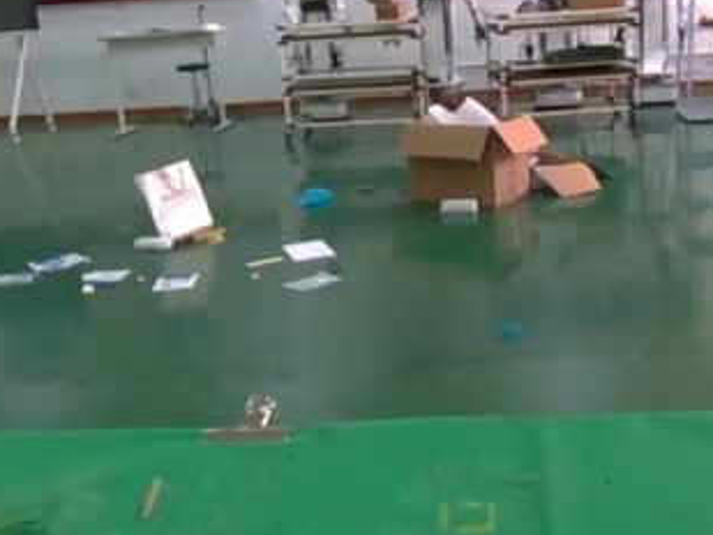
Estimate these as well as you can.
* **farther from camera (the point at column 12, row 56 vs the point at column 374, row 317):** The point at column 12, row 56.
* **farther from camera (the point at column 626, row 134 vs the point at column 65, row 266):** The point at column 626, row 134.
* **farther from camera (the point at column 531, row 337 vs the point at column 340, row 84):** The point at column 340, row 84.
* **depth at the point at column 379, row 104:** 666 cm.
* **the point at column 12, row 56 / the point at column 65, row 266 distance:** 396 cm.
